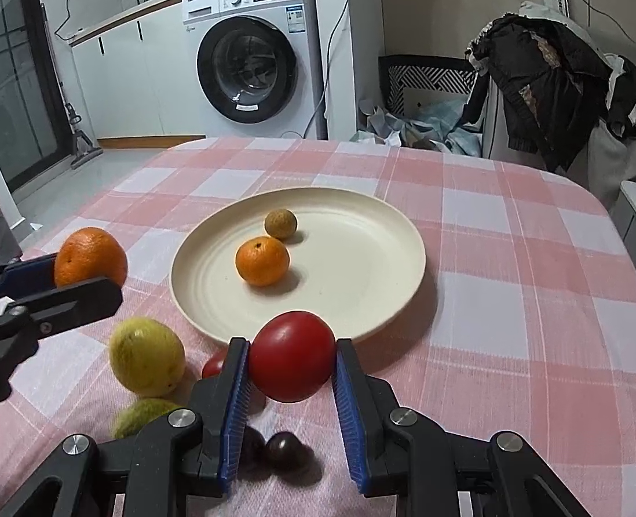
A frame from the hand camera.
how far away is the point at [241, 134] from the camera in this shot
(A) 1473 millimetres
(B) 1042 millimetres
(A) 1473 millimetres
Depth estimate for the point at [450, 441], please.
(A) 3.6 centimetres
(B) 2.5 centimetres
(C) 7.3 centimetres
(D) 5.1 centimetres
(C) 7.3 centimetres
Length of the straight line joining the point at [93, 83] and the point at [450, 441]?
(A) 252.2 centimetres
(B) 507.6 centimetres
(A) 252.2 centimetres
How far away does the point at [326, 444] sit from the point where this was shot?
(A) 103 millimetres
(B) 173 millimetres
(B) 173 millimetres
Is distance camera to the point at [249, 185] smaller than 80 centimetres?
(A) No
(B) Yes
(B) Yes
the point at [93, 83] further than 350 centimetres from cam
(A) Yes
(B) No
(B) No
